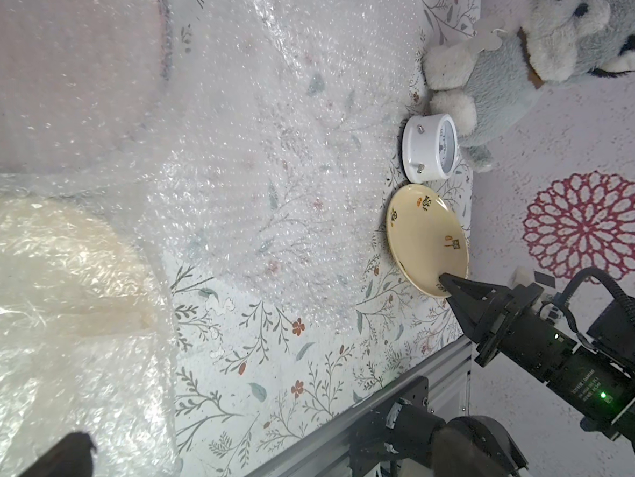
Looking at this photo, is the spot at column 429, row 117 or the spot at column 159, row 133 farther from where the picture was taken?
The spot at column 429, row 117
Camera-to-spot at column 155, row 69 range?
About 0.239 m
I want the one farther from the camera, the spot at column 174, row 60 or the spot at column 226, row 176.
The spot at column 226, row 176
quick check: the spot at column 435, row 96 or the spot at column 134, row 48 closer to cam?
The spot at column 134, row 48
